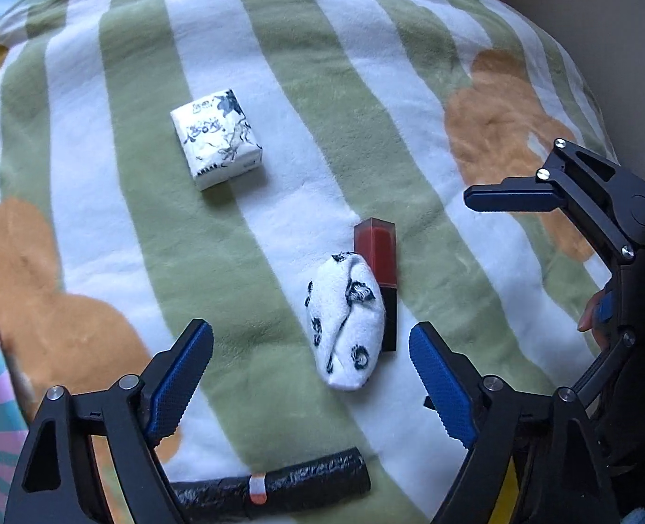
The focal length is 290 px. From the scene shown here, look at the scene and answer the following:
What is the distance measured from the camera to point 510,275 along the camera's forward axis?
0.206 metres

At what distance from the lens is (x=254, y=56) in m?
0.194

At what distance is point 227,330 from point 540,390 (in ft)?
0.793

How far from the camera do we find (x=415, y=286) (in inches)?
7.51

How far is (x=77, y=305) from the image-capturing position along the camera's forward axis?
137 millimetres

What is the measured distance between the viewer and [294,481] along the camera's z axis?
0.128 metres

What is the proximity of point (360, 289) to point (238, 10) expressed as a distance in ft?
0.855

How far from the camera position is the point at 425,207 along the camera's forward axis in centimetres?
20.7

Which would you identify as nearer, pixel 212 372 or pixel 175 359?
pixel 175 359

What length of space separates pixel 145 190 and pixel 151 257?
48 mm

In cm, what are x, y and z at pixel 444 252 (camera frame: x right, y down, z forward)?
(9.1, -0.6, 20.2)

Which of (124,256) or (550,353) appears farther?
(550,353)

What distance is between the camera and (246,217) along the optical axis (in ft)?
0.580

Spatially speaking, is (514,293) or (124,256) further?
(514,293)

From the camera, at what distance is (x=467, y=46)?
9.12 inches

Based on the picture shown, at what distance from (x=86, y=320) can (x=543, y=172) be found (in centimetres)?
28.4

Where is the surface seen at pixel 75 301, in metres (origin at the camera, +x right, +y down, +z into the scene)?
(-0.162, 0.029, 0.137)
